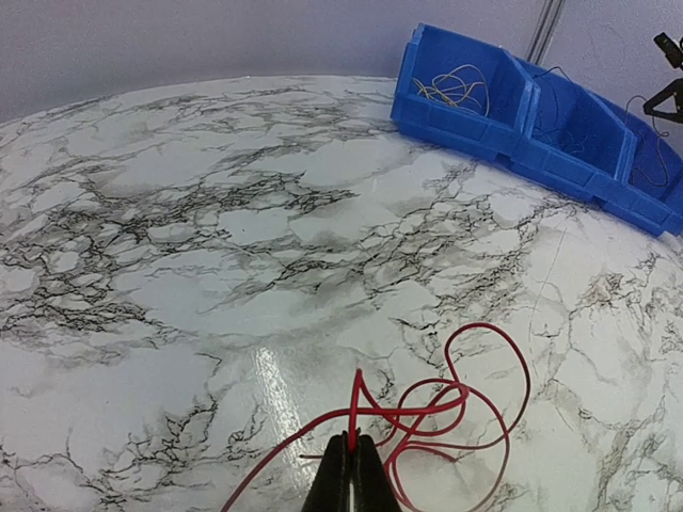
1. How far back from the lens is the surface at (53, 411) (cm)?
15.0 centimetres
2. What's the 3D distance the surface at (53, 411) to the surface at (131, 270) (cm)?
11.3 centimetres
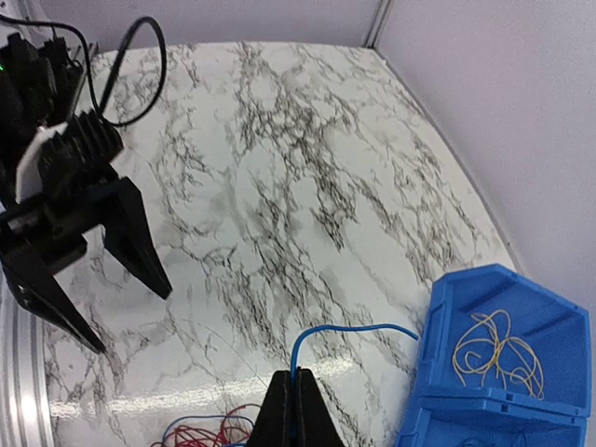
3. How far back from the lens is the surface at (233, 137) (cm)?
49.0 centimetres
4. What's the 3D distance the surface at (551, 155) to the surface at (233, 137) (cm)?
52.4 centimetres
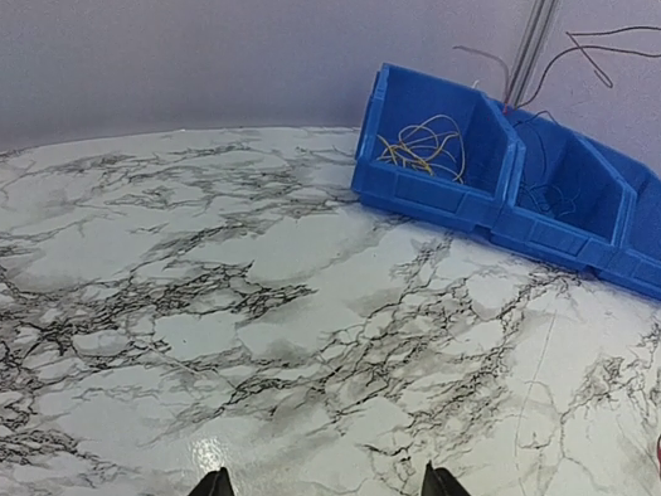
5. How far back from the lens is the surface at (344, 195) (cm)?
46.1 centimetres
6. What's the 3D distance the surface at (433, 343) to the surface at (331, 442) (cm)?
12.0 centimetres
